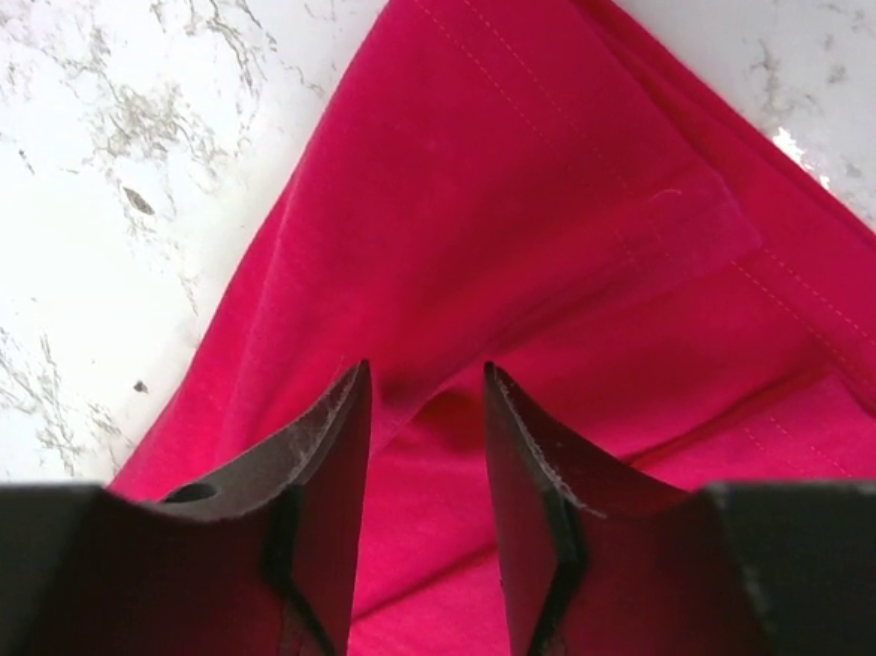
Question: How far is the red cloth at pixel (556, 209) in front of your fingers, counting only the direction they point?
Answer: Roughly 1.0 inches ahead of the tips.

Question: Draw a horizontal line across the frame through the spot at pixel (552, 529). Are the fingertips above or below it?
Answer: In the frame, the fingertips are above the spot at pixel (552, 529).

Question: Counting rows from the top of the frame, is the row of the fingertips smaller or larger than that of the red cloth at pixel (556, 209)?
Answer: The row number is larger for the fingertips.

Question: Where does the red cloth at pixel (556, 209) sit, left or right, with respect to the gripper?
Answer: Looks like right.

